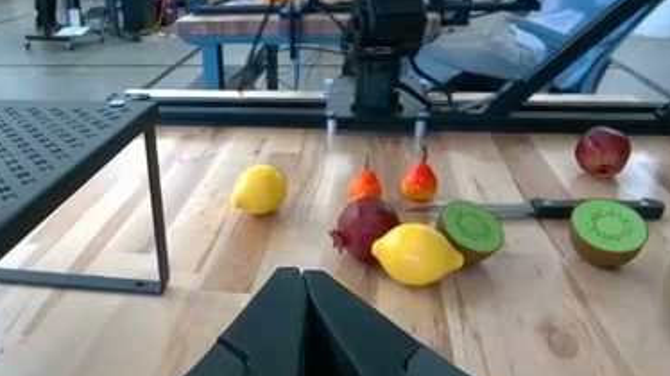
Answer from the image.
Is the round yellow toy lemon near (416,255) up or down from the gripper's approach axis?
down
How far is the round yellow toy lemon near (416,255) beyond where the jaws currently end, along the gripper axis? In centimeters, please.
26.8 cm
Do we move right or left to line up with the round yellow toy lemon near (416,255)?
right
